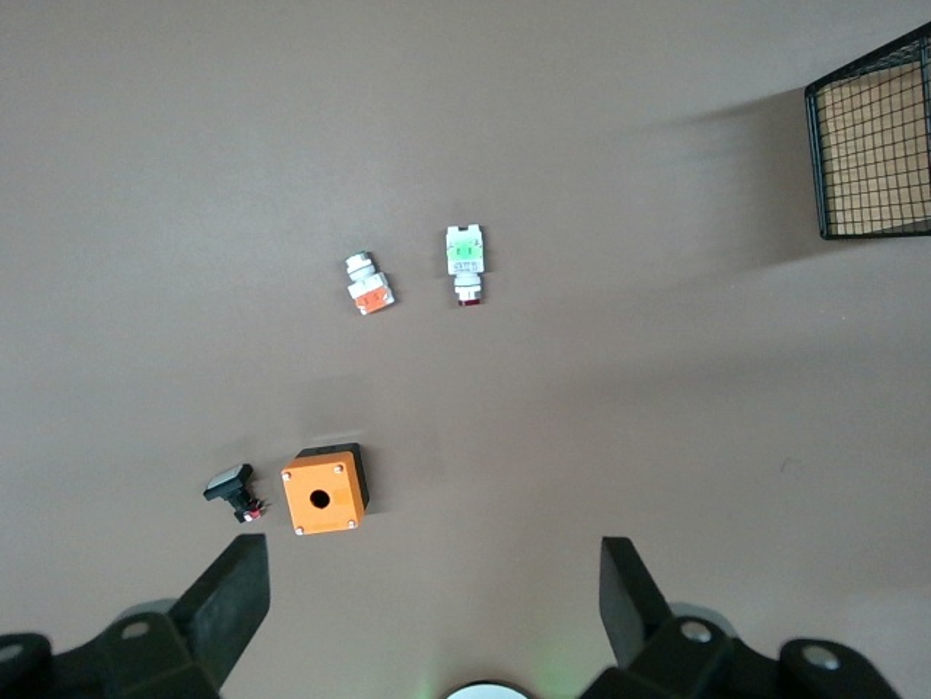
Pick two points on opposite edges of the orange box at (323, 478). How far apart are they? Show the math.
Real size ≈ 9.4 cm
Edge pixels: (318, 447), (332, 530)
Size in pixels = √((332 - 318)² + (530 - 447)²) = 84 px
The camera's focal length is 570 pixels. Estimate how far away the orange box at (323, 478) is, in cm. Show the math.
Depth = focal length · real size / size in pixels = 570 · 9.4 / 84 = 63.8 cm
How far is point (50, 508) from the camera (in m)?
0.685
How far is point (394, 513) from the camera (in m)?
0.672
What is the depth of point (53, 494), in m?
0.681
